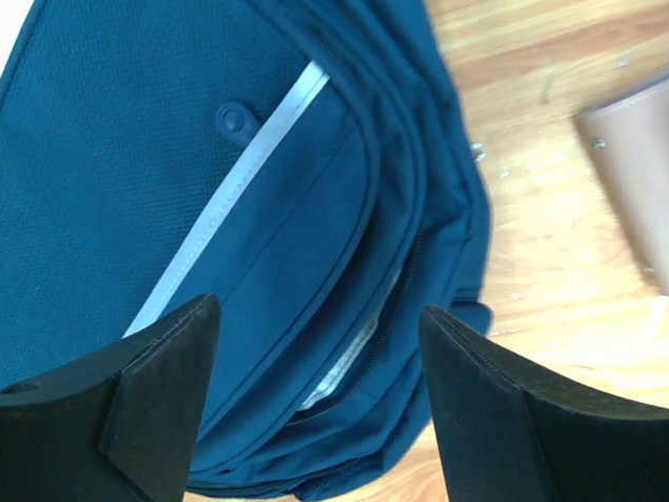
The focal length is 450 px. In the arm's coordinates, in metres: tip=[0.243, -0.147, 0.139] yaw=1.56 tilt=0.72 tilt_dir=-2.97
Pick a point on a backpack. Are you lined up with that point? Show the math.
Backpack: at (208, 146)
Spot straight below the gripper: (337, 279)
Gap right in the image ≈ -0.059 m
Gap up in the image ≈ 0.057 m
Image right, in the arm's axes = (cos(yaw), sin(yaw)) = (cos(1.56), sin(1.56)) = (0.011, 1.000)
Image up, in the arm's axes = (-sin(yaw), cos(yaw)) = (-1.000, 0.011)
Move = gap right * image right + gap up * image up = -0.059 * (0.011, 1.000) + 0.057 * (-1.000, 0.011) = (-0.058, -0.058) m
New position = tip + move = (0.243, -0.147) + (-0.058, -0.058) = (0.185, -0.205) m
Distance to move = sqrt((-0.058)^2 + (-0.058)^2) = 0.082 m
Lined up (within 0.02 m)? 0.082 >= 0.02, so no
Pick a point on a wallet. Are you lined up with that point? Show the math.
Wallet: at (667, 135)
Spot straight below the gripper: (337, 279)
Gap right in the image ≈ 0.159 m
Gap up in the image ≈ 0.069 m
Image right, in the arm's axes = (cos(yaw), sin(yaw)) = (cos(1.56), sin(1.56)) = (0.011, 1.000)
Image up, in the arm's axes = (-sin(yaw), cos(yaw)) = (-1.000, 0.011)
Move = gap right * image right + gap up * image up = 0.159 * (0.011, 1.000) + 0.069 * (-1.000, 0.011) = (-0.067, 0.160) m
New position = tip + move = (0.243, -0.147) + (-0.067, 0.160) = (0.176, 0.013) m
Distance to move = sqrt((-0.067)^2 + 0.160^2) = 0.173 m
Lined up (within 0.02 m)? 0.173 >= 0.02, so no
